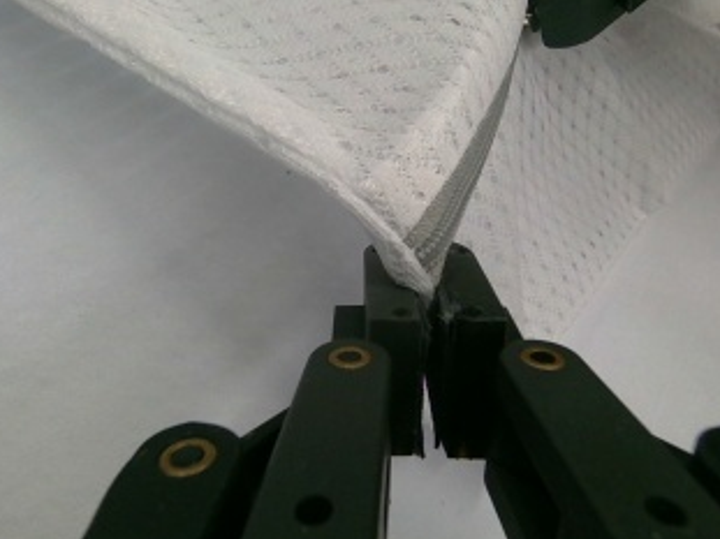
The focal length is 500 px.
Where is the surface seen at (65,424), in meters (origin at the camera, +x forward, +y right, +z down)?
(0.099, -0.058, 0.031)

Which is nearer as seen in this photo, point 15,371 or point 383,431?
point 383,431

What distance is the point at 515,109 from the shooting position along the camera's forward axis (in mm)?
172

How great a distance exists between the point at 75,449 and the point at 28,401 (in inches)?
0.51

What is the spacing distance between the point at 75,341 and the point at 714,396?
0.678 feet

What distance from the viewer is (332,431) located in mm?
60

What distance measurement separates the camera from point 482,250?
0.152m

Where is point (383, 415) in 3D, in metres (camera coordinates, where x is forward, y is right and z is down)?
(0.063, 0.003, 0.018)

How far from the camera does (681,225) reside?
0.655 feet

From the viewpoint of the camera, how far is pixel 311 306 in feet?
0.412

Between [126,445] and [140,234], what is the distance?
46 millimetres

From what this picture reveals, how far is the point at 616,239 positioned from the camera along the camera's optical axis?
7.14 inches

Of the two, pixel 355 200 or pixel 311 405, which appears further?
pixel 355 200

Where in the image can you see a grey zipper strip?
[475,170]

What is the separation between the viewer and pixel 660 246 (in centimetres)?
19.1

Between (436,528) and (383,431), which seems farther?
(436,528)

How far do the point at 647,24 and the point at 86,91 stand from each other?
0.226 m

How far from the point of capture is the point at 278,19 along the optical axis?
122 millimetres
